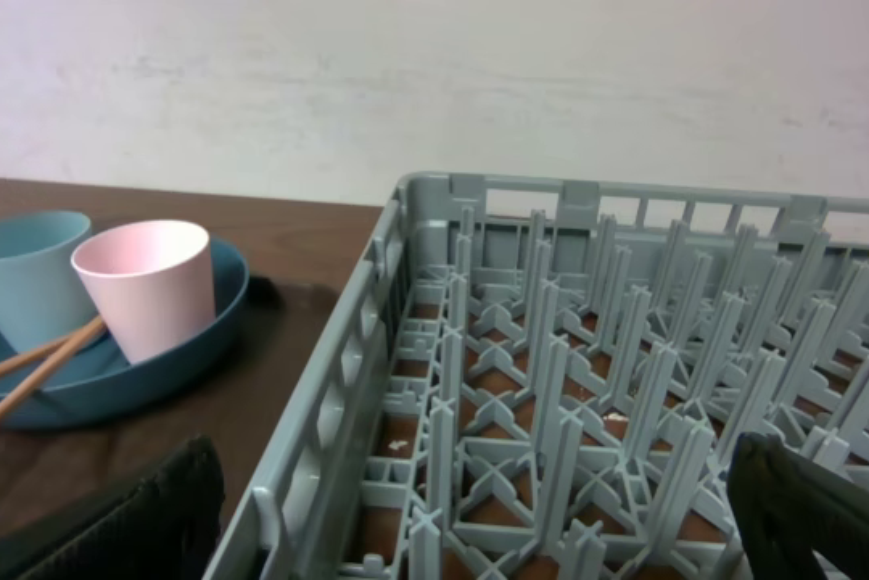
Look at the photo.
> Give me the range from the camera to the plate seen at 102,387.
The depth is 11.2 in.
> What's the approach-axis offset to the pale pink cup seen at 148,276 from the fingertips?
8.0 in forward.
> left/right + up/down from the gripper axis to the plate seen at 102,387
To center the plate seen at 102,387 on the tool axis, the gripper moves 7.8 in to the left and 3.8 in down.
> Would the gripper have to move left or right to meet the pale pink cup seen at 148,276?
The answer is left.
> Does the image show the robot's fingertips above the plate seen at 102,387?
No.
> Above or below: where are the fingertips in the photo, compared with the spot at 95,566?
In the photo, the fingertips are above the spot at 95,566.
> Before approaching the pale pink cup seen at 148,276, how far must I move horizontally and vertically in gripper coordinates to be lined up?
It's 7.2 in to the left and 1.9 in down in the gripper's frame.
